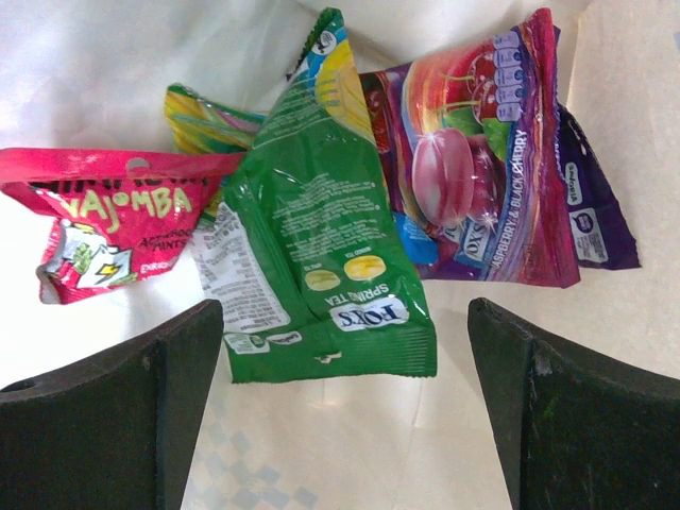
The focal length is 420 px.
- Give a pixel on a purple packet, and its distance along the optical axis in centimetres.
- (x=482, y=160), 21.6 centimetres
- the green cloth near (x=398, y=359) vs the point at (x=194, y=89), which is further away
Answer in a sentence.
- No green cloth in view, so I can't say.
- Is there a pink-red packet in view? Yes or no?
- yes
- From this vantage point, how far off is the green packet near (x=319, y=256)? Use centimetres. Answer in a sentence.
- Along the camera's viewing axis, the green packet near (x=319, y=256) is 19.8 centimetres out.
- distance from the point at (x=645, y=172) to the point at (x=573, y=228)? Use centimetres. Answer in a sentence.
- The vector from the point at (x=645, y=172) to the point at (x=573, y=228) has a length of 4.5 centimetres.
